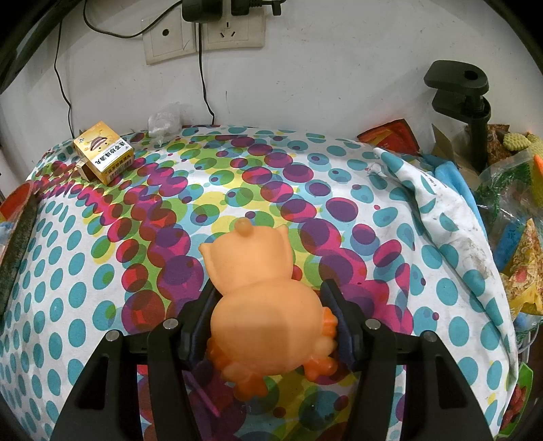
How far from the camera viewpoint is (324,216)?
163mm

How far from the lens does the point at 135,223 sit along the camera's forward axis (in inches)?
6.27

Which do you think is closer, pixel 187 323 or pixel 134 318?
pixel 187 323

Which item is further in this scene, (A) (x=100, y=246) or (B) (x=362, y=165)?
(B) (x=362, y=165)

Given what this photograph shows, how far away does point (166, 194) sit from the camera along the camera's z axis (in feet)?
0.597

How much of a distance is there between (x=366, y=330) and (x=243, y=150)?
0.214 meters

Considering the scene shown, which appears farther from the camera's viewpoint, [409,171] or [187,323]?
[409,171]

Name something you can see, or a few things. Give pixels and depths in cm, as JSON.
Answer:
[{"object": "spotted tablecloth", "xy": [339, 210], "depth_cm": 16.7}, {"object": "orange rubber chick toy", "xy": [264, 299], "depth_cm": 8.2}]

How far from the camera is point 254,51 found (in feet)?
0.548

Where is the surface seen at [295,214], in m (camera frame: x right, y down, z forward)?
(0.021, -0.011, 0.164)

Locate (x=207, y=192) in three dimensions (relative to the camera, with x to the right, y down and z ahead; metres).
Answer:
(-0.057, -0.033, 0.182)

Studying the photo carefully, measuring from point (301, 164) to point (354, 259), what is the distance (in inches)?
4.55

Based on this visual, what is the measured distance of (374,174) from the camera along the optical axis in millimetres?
200

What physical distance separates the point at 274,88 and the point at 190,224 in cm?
18.3

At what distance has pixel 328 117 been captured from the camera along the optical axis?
227 millimetres

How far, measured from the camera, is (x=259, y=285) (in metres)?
0.089

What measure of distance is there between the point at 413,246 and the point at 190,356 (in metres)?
0.174

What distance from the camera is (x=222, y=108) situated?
228 mm
